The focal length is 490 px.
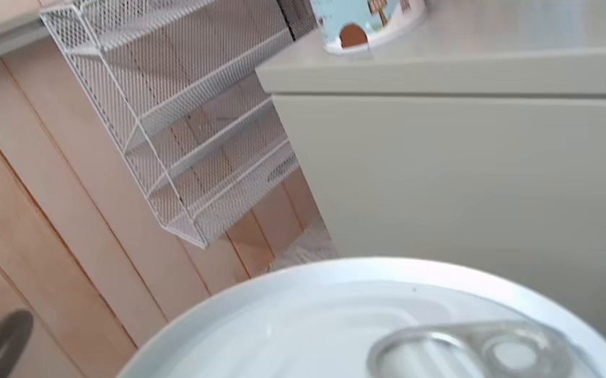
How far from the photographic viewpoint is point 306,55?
0.336 metres

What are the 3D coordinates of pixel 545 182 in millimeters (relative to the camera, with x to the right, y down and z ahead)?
(125, -3, 235)

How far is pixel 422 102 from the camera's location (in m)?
0.264

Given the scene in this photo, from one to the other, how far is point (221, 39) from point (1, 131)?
0.293 metres

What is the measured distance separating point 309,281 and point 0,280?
0.630 meters

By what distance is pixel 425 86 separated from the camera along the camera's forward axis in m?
0.254

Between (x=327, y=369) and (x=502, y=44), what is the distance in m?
0.190

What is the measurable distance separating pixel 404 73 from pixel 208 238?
44.5 cm

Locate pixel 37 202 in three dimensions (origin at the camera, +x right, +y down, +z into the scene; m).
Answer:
(-0.310, 0.011, 0.632)

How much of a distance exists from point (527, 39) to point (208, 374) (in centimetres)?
19.9

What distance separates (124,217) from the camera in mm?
700

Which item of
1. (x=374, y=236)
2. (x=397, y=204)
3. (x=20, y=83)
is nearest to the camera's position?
(x=397, y=204)

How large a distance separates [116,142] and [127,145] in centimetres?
2.8

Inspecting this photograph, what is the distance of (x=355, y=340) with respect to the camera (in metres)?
0.085

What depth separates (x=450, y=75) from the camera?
23.8 cm

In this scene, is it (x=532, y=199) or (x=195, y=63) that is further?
(x=195, y=63)

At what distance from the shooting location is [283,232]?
0.869 meters

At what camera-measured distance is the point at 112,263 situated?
0.700 metres

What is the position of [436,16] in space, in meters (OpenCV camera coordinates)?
(0.086, -0.104, 0.292)

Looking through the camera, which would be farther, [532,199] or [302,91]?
[302,91]

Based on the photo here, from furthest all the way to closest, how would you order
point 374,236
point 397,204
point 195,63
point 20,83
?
1. point 195,63
2. point 20,83
3. point 374,236
4. point 397,204

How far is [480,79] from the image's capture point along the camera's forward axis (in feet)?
0.738
